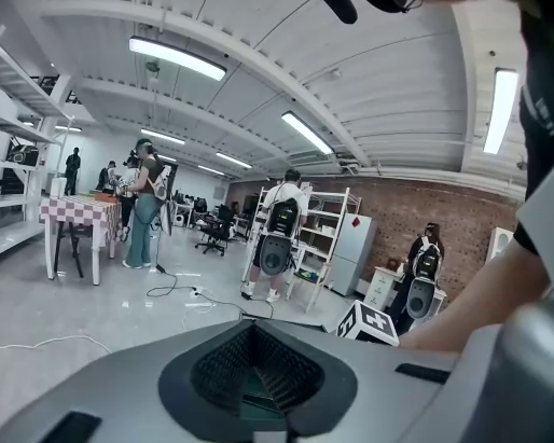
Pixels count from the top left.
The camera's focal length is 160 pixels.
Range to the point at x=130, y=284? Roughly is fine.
I'd say 1.19 m.
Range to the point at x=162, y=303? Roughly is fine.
I'd say 1.15 m.
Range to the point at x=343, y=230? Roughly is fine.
I'd say 3.02 m.
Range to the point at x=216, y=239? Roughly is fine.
I'd say 3.33 m.
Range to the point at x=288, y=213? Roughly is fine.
I'd say 1.68 m.
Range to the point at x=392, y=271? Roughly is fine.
I'd say 2.73 m.
